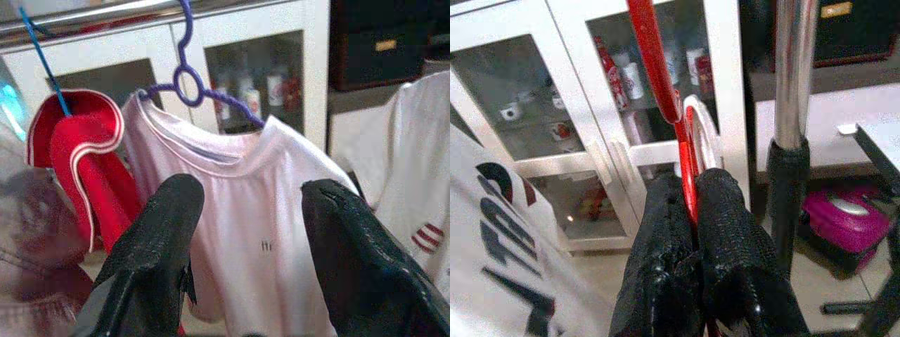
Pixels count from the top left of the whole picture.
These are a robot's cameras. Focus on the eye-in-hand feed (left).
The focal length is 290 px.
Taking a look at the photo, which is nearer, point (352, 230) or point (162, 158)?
point (352, 230)

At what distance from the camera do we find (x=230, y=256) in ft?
1.104

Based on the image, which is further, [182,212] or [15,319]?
[15,319]

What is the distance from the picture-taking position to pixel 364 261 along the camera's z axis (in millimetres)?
63

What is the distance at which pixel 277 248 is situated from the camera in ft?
0.951

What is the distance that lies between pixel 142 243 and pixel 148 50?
679 mm

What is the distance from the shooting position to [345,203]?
0.075 meters

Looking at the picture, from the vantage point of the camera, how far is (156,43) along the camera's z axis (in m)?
0.652

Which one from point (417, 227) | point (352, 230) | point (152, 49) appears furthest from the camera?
point (152, 49)

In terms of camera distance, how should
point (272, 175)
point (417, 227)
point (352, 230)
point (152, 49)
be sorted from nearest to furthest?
point (352, 230), point (272, 175), point (417, 227), point (152, 49)

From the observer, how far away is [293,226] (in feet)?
0.888

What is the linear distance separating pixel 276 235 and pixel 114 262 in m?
0.239

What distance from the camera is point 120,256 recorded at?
0.204ft

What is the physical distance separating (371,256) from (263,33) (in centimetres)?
74.1

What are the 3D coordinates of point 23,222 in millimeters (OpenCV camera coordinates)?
(-210, 56, 294)

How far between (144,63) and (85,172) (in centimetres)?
54.5

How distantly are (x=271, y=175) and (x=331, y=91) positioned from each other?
28.34 inches

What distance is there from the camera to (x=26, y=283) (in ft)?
0.936

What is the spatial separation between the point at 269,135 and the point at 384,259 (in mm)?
191

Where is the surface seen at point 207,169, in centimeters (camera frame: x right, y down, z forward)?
(-2.0, 0.2, 29.2)

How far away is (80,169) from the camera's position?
0.677 feet

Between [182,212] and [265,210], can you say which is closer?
[182,212]

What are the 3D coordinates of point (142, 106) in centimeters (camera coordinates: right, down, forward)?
(-8.9, -6.5, 30.2)
